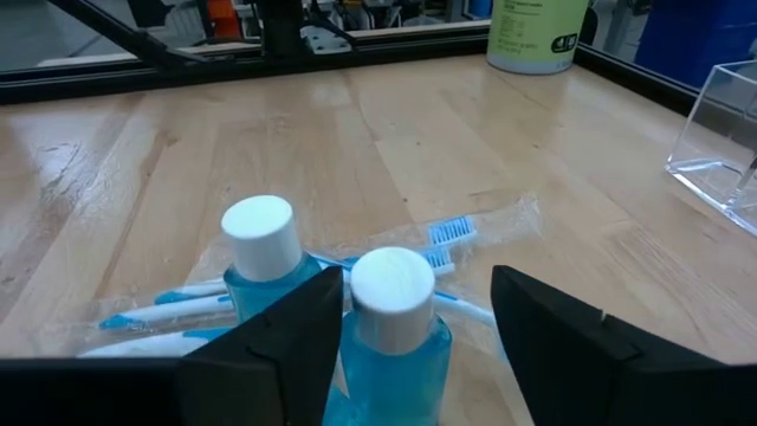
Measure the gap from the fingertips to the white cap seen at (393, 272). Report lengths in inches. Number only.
0.4

